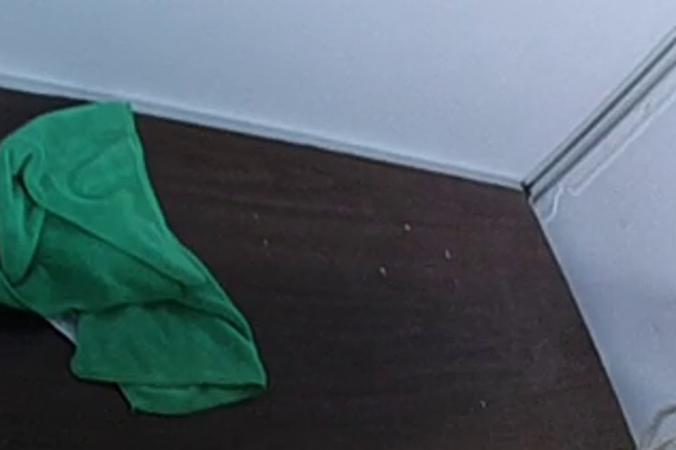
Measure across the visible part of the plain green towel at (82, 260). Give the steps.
True size ~ 24.2 cm
Edge pixels: (13, 134), (166, 412)
Apparent size = sqrt((166 - 13)**2 + (412 - 134)**2) = 317 px
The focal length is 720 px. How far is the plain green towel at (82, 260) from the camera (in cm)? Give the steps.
Distance from the camera = focal length * true size / apparent size = 720 * 24.2 / 317 = 55.0 cm
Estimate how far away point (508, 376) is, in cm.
70.5
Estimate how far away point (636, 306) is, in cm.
84.7
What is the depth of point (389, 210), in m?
0.789
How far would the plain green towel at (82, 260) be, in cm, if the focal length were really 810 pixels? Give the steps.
Distance from the camera = focal length * true size / apparent size = 810 * 24.2 / 317 = 61.8 cm
